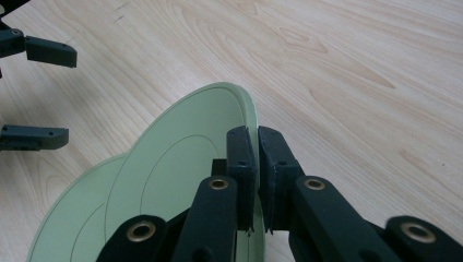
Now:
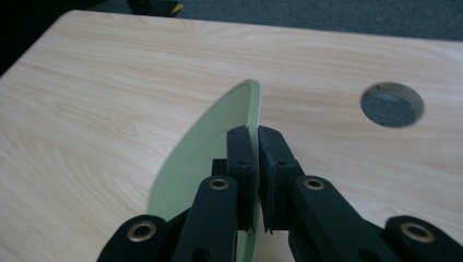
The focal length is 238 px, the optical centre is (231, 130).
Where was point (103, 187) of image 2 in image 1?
[218, 44]
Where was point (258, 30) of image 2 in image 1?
out of view
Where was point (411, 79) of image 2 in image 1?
out of view
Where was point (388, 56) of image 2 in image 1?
out of view
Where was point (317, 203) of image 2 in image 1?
on the gripper
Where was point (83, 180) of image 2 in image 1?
[200, 35]
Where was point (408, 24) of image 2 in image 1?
out of view
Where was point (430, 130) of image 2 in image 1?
out of view
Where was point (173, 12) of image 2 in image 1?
out of view
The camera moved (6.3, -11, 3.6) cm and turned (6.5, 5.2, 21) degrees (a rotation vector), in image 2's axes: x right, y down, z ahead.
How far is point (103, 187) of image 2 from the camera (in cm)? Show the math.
In image 1: (218, 44)
Lens distortion: small
Corrected for the turn = (218, 44) rotated by (-6.5, -5.2, -21) degrees = (173, 86)
Parallax in y = 86 - 187 = -101 px
Pixels from centre = 86 - 130 = -44 px
Depth = (focal length * move down - pixels from centre * move ahead) / parallax = (238 * (-11) - (-44) * 3.6) / (-101) = (-2618 - (-158.4)) / (-101) = -2459.6 / (-101) = 24.4 cm
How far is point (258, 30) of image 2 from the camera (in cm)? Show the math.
In image 1: out of view, so can't triangulate
Depth: about 29.7 cm
